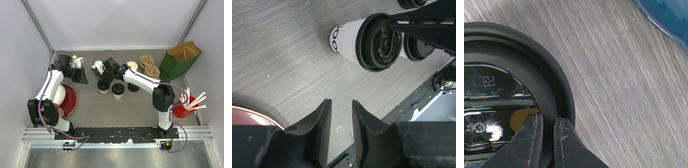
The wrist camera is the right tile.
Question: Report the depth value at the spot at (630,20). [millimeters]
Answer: 274 mm

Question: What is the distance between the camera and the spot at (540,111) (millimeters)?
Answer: 145 mm

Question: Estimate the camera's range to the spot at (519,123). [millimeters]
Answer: 146 mm

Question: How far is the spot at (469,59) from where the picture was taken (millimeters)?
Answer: 136 mm

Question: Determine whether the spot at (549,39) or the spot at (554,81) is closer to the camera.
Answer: the spot at (554,81)

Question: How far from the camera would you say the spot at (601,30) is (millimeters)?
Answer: 271 mm

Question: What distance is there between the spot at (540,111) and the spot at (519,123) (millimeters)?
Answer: 11 mm

